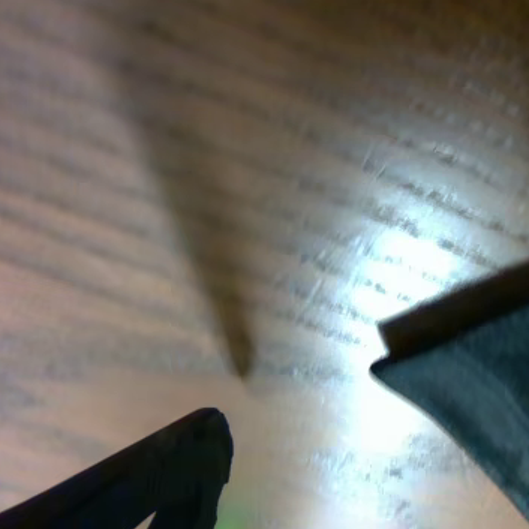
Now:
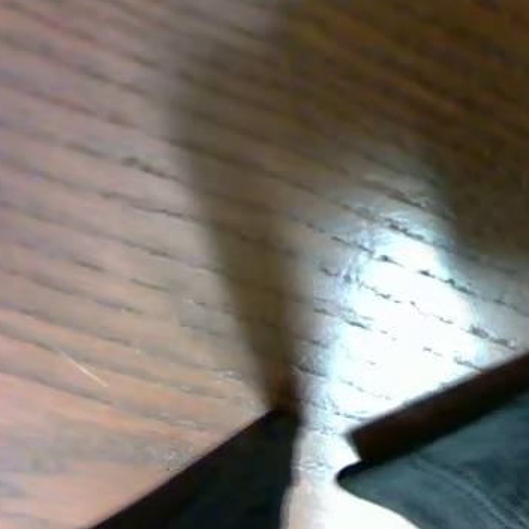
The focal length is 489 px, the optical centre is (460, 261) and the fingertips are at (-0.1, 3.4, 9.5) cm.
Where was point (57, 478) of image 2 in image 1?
[72, 385]
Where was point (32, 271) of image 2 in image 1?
[46, 154]
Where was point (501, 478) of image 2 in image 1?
out of view
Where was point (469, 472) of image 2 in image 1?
[499, 370]
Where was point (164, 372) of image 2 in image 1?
[179, 268]
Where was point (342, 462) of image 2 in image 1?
[371, 357]
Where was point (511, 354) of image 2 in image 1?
out of view
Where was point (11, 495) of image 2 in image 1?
[26, 403]
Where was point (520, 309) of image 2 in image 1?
out of view
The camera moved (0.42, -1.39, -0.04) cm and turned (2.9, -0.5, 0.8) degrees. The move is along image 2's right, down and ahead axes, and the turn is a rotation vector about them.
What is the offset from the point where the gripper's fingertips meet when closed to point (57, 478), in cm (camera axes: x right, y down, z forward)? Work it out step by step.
Same point in image 1: (72, 385)
Lens distortion: small
Corrected for the turn = (72, 385) rotated by (-2.9, 0.5, -0.8) degrees = (75, 416)
Parallax in y = 416 - 478 = -62 px
Pixels from centre = 416 - 261 = 155 px
Depth = (focal length * move down - pixels from centre * move ahead) / parallax = (489 * (-1.39) - 155 * (-0.04)) / (-62) = (-679.71 - (-6.2)) / (-62) = -673.51 / (-62) = 10.9 cm
Right of the camera = (x - centre x) * depth / focal length = (57 - 460) * 10.9 / 489 = -9.0 cm
Down from the camera = (y - centre y) * depth / focal length = (478 - 261) * 10.9 / 489 = 4.8 cm
From the fingertips = (right, down, depth) - fingertips = (-9.0, 4.8, 10.9) - (-0.1, 3.4, 9.5) = (-8.9, 1.4, 1.4) cm
Is that point where the fingertips would close? no
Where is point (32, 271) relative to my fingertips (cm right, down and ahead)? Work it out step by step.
Same point in image 1: (46, 154)
Lens distortion: small
Corrected for the turn = (46, 154) rotated by (-2.9, 0.5, -0.8) degrees = (56, 186)
Parallax in y = 186 - 271 = -85 px
Pixels from centre = 186 - 261 = -75 px
Depth = (focal length * move down - pixels from centre * move ahead) / parallax = (489 * (-1.39) - (-75) * (-0.04)) / (-85) = (-679.71 - 3) / (-85) = -682.71 / (-85) = 8.0 cm
Right of the camera ~ -7.2 cm
Down from the camera ~ 0.2 cm
From the fingertips = (right, down, depth) - fingertips = (-7.2, 0.2, 8.0) - (-0.1, 3.4, 9.5) = (-7.1, -3.2, -1.5) cm
Is that point where the fingertips would close? no
